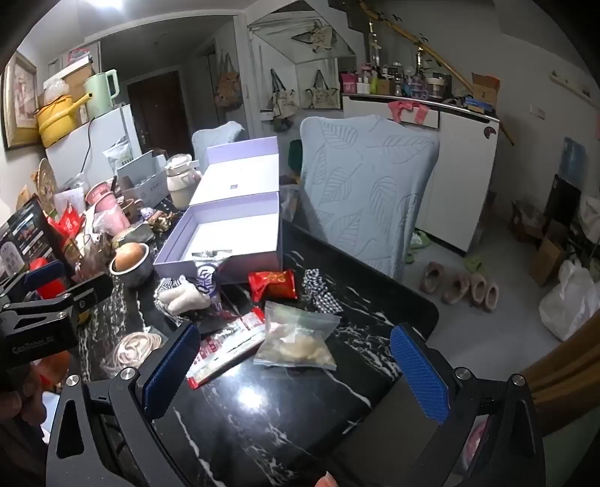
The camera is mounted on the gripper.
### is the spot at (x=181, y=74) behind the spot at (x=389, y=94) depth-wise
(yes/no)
Yes.

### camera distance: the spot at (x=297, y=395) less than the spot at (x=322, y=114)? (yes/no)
Yes.

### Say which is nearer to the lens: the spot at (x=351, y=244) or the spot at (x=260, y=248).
The spot at (x=260, y=248).

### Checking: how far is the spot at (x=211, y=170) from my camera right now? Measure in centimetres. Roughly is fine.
62 centimetres.

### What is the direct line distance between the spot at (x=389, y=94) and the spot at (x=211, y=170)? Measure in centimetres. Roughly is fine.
139 centimetres.

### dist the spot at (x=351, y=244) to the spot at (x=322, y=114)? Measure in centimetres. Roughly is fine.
203 centimetres.

